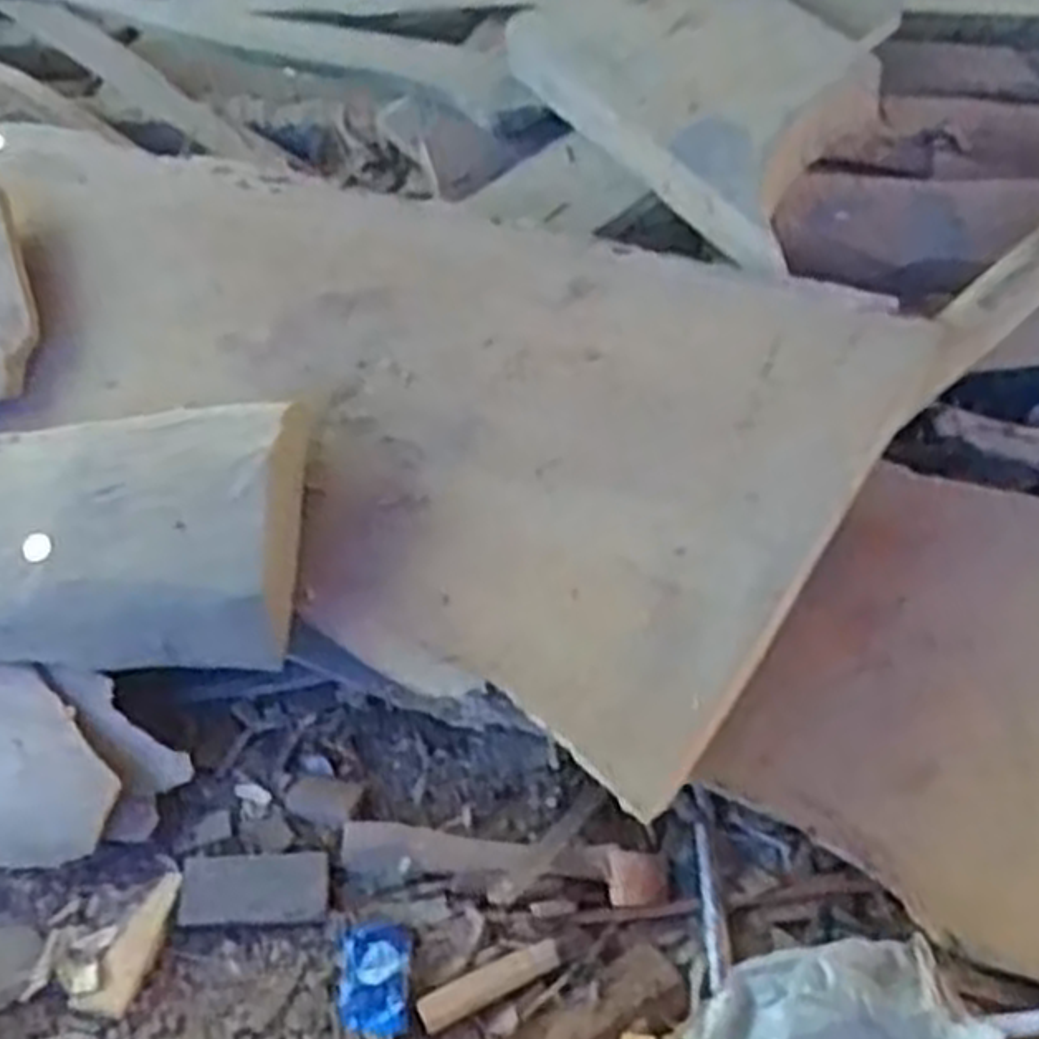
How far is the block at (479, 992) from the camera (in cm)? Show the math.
Edge pixels: (418, 1021), (558, 948)
Actual span ≈ 14.4 cm
Apparent span = √((558 − 418)² + (1021 − 948)²) = 158 px
Focal length ≈ 1230 px
Distance = focal length × actual span / apparent span = 1230 × 14.4 / 158 = 112.1 cm
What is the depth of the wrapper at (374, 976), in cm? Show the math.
Edge pixels: (374, 925), (371, 1038)
Actual span ≈ 10.9 cm
Apparent span = √((374 − 371)² + (1038 − 925)²) = 113 px
Distance = focal length × actual span / apparent span = 1230 × 10.9 / 113 = 118.6 cm
